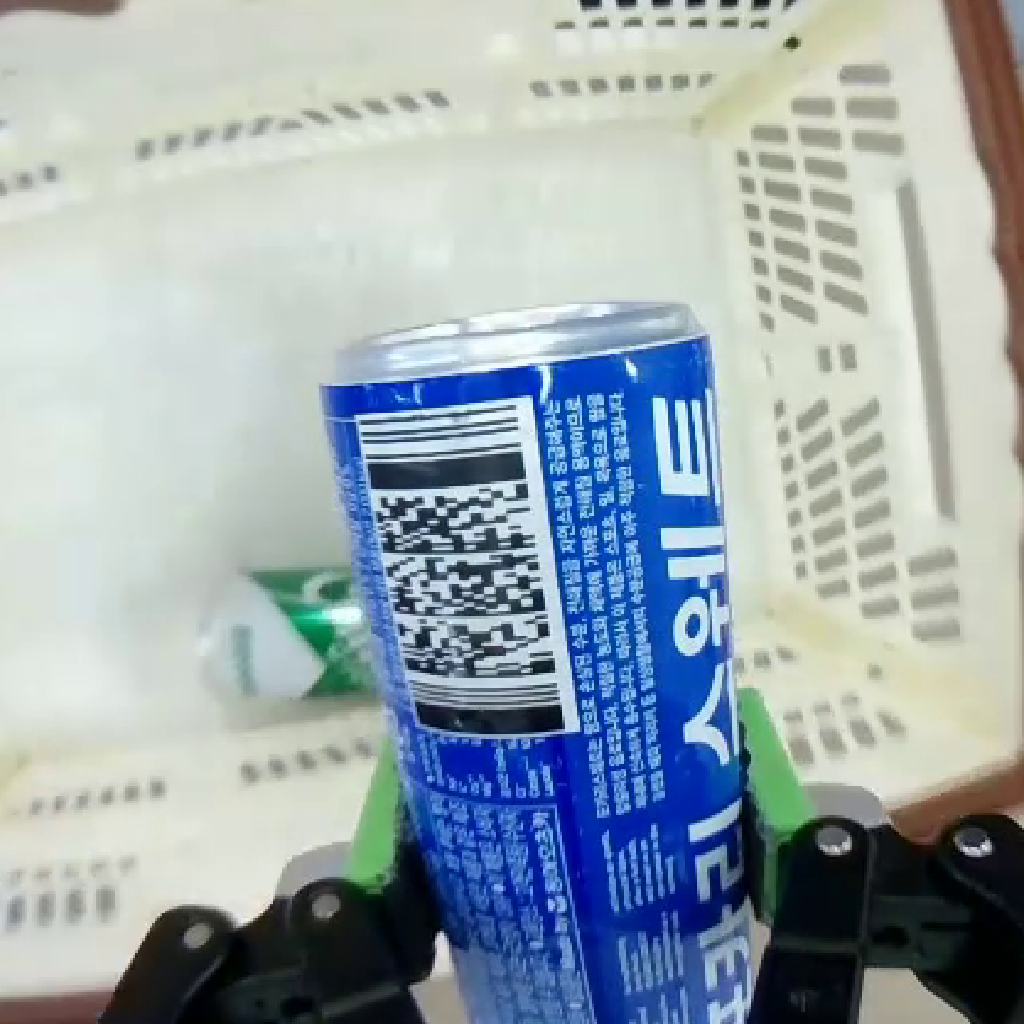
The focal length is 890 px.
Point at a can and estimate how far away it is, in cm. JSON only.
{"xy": [526, 457], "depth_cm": 9.7}
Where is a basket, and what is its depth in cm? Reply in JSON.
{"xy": [128, 180], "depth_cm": 31.0}
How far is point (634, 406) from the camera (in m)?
0.099
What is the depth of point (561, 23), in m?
0.246
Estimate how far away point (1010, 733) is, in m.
0.235
